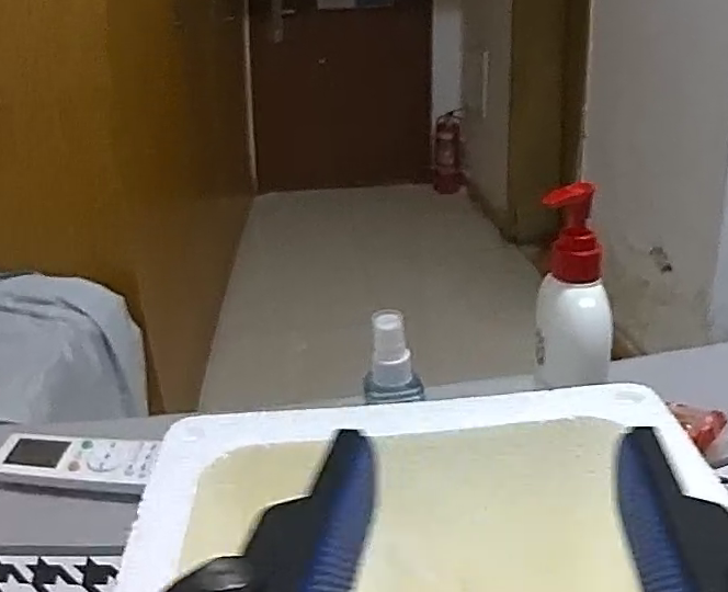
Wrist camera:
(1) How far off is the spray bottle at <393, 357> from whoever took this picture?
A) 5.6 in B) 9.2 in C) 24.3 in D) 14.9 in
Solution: D
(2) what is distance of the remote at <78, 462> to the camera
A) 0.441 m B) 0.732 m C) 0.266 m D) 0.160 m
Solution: A
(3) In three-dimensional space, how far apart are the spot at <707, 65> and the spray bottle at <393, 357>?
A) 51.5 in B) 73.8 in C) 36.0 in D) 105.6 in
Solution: A
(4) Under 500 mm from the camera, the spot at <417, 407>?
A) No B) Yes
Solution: B
